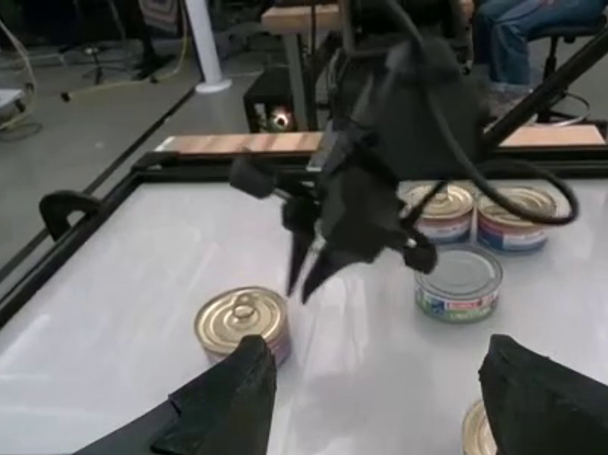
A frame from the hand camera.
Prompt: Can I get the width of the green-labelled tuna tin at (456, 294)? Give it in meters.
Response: 0.079 meters

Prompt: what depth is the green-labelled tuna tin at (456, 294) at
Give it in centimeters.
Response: 46.6 centimeters

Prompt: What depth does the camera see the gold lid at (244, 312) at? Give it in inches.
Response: 18.0 inches

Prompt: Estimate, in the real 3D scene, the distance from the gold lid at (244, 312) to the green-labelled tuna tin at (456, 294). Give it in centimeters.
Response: 20.0 centimeters

